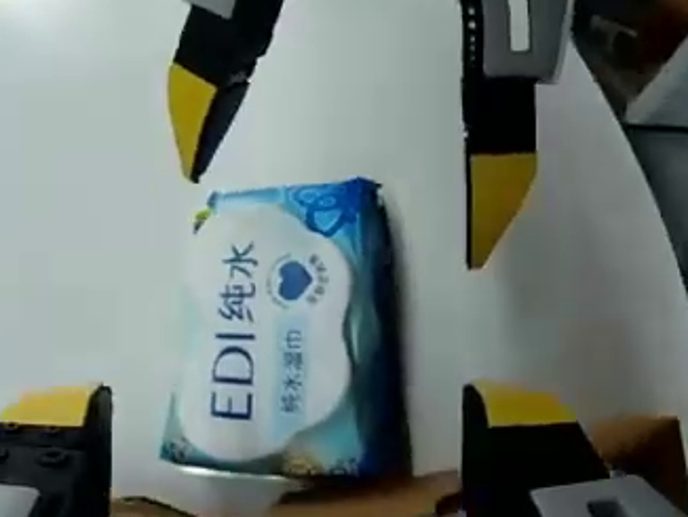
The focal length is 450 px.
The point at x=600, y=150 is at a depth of 255 millimeters.
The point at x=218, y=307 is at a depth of 181 millimeters.
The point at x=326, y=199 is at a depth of 205 millimeters.
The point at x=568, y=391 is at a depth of 209 millimeters.
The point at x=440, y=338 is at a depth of 230 millimeters.
